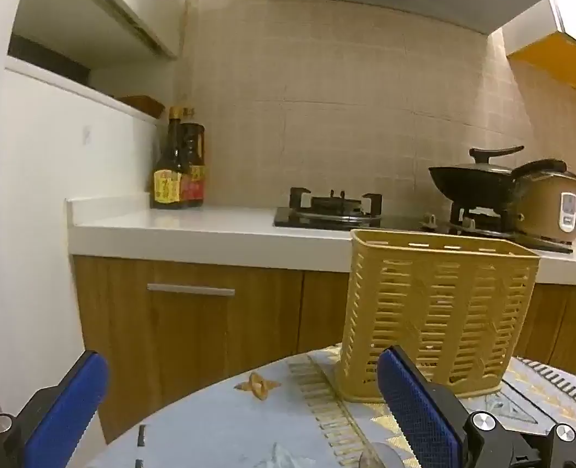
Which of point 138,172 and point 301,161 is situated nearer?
point 138,172

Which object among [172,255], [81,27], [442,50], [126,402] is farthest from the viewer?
[442,50]

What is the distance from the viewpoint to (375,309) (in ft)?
0.872

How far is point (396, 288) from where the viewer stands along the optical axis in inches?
10.20

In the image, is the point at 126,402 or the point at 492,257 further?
the point at 126,402

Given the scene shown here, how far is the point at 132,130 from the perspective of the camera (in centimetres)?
73.3

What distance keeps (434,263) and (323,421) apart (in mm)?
160

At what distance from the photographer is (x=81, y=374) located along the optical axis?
78mm

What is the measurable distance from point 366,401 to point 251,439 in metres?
0.115

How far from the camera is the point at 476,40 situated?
1012 mm

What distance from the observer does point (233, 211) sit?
0.858m

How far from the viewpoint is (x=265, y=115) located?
1.054m

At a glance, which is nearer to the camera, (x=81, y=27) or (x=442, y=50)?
(x=81, y=27)

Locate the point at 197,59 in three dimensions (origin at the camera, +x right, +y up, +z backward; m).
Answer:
(-0.291, 0.607, -1.020)

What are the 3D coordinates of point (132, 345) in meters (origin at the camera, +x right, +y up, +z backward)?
(-0.278, -0.201, -0.537)

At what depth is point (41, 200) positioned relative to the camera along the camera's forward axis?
0.413 meters

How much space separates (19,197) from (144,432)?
0.371 m

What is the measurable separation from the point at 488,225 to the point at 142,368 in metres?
0.890

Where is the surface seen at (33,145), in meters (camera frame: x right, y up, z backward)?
(-0.369, 0.141, -0.382)

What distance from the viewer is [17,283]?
1.173ft

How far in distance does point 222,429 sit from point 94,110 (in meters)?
0.604

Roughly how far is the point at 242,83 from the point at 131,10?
18.53 inches

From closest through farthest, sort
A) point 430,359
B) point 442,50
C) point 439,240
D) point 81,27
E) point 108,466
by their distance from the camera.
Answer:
point 108,466, point 430,359, point 439,240, point 81,27, point 442,50
